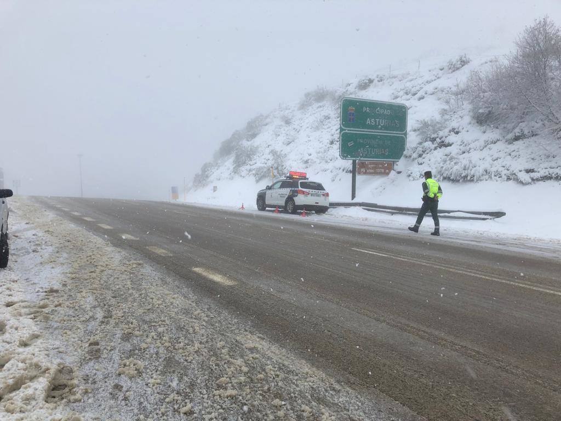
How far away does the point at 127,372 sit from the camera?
259cm

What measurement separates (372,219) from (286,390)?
46.3ft

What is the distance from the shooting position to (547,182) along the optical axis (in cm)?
1559

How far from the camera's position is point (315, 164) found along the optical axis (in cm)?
3216

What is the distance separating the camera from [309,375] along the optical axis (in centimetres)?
266

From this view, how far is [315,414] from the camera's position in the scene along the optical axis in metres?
2.21

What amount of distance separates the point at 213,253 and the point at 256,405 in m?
5.01

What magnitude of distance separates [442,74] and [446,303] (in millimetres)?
31596

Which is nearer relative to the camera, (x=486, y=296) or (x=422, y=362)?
(x=422, y=362)

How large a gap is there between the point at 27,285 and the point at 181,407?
3.60 metres

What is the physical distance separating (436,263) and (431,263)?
3.6 inches

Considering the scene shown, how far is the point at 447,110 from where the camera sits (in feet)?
79.8

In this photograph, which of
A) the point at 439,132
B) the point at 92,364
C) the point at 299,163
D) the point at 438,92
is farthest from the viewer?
the point at 299,163

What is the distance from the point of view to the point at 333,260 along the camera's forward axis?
682 centimetres

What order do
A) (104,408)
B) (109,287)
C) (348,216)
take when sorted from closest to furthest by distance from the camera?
(104,408) → (109,287) → (348,216)

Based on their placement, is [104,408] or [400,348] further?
[400,348]

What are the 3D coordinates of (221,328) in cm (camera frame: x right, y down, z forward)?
(-57, 112, 349)

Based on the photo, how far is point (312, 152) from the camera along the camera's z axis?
112ft

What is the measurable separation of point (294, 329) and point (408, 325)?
1162 millimetres

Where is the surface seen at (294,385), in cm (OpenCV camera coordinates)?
(10, 120, 252)

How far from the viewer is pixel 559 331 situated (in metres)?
3.59

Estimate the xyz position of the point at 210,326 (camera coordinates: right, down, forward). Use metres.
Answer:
(-0.67, 1.11, 3.52)
